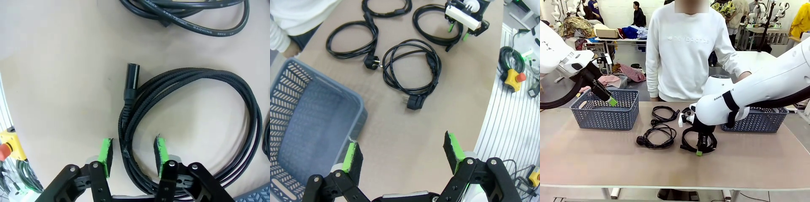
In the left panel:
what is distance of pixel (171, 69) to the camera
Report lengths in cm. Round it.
Approximately 14 cm
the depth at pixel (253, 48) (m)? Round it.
Approximately 0.13 m
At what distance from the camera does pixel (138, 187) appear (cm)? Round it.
Approximately 17 cm
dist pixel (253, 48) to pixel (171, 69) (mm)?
Approximately 103 mm
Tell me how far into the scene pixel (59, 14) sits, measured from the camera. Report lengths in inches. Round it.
Approximately 5 in
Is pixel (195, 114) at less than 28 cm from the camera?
Yep
